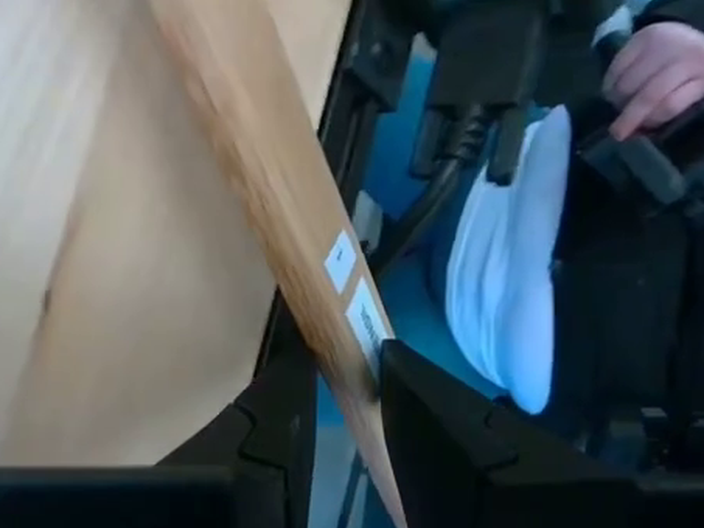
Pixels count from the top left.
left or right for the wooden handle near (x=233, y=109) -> left
